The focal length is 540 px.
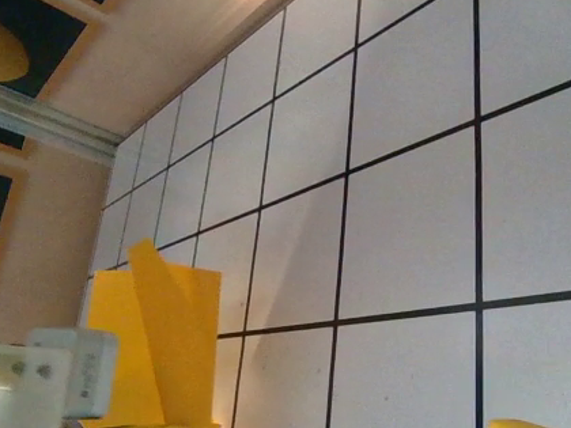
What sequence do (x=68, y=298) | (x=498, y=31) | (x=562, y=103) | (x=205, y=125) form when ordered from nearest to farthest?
(x=562, y=103)
(x=498, y=31)
(x=205, y=125)
(x=68, y=298)

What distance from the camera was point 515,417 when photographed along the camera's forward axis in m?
0.213

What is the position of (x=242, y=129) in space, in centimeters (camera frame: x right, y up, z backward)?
(-3.8, 7.6, -49.9)

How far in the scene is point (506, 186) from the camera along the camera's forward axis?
9.97 inches

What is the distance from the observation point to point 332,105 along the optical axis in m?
0.395

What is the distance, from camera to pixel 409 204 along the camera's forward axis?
301mm

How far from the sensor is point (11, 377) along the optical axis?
0.242 metres

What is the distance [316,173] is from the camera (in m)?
0.385

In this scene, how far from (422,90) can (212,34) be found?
1.136 ft

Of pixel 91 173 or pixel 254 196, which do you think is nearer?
pixel 254 196

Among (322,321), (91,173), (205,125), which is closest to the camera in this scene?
(322,321)

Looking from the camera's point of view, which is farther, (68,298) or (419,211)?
(68,298)

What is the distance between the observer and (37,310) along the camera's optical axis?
755 mm

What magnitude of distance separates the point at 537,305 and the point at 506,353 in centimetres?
2.6

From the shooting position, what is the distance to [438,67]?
317 mm

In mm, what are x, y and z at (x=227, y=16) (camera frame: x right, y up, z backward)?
(-59, 203, -575)

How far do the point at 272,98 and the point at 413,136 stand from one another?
18.6cm

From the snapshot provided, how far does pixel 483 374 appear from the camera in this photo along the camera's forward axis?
23.1 cm

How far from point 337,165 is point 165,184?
11.75 inches

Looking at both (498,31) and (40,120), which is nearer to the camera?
(498,31)

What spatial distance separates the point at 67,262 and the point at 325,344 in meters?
0.581

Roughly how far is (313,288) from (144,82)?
462 mm

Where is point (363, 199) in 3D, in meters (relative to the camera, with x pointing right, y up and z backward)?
(0.049, 0.009, -0.335)
